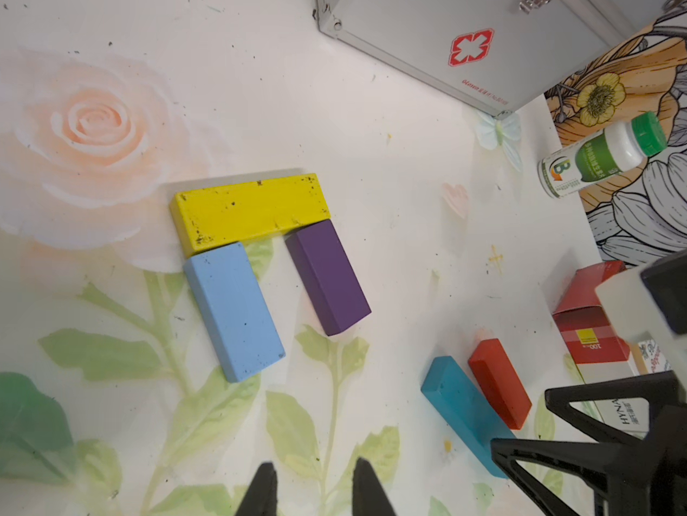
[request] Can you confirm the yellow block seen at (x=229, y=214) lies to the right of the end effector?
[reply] no
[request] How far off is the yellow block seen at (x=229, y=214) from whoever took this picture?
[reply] about 8 inches
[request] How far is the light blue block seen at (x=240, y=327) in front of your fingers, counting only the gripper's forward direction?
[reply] about 3 inches
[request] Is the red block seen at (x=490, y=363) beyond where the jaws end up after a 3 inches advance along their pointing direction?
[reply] yes
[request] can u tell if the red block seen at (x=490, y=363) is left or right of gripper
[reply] right
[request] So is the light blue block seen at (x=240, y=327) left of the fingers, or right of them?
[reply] left
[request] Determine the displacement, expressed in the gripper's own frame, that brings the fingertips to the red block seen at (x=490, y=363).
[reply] right by 5 inches, down by 4 inches and forward by 6 inches
